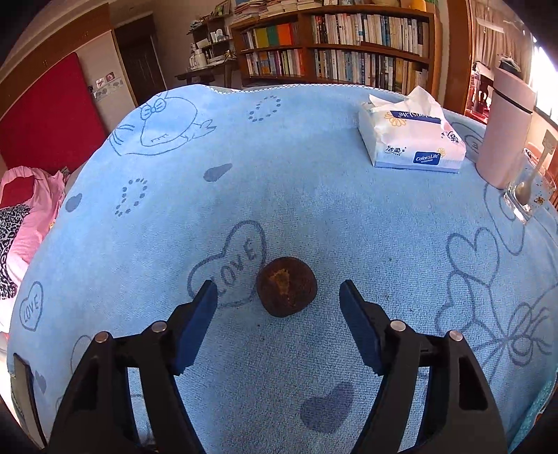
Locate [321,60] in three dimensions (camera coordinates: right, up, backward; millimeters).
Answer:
(290, 1077, -1044)

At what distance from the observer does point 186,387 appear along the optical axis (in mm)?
109

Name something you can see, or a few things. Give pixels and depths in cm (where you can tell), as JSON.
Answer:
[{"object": "tissue pack", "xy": [413, 140], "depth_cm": 17.7}, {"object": "pink flask", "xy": [506, 129]}, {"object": "cloth-covered table", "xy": [314, 175], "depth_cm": 20.9}, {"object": "spoon", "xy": [528, 192]}, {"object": "dark brown wrinkled fruit", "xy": [287, 292], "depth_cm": 12.5}]

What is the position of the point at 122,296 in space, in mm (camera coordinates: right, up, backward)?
(-145, -63, -157)

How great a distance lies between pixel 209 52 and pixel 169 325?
2.65 metres

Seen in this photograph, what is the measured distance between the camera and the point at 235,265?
16.4cm

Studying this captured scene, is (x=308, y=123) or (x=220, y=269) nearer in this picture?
(x=220, y=269)

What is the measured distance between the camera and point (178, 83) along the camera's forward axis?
280.4 centimetres

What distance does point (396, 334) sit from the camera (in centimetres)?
6.7

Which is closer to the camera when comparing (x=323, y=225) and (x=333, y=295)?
(x=333, y=295)

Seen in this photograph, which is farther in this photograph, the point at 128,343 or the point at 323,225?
the point at 323,225

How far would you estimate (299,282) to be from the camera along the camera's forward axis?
12.8 centimetres

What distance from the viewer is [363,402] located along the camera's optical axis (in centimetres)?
9.1

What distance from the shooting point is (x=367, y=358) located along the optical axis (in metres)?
0.07

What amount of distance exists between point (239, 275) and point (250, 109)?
289mm

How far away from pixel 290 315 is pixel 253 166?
16.5cm

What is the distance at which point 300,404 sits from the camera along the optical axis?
0.10 meters

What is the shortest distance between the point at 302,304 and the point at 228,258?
0.07 m
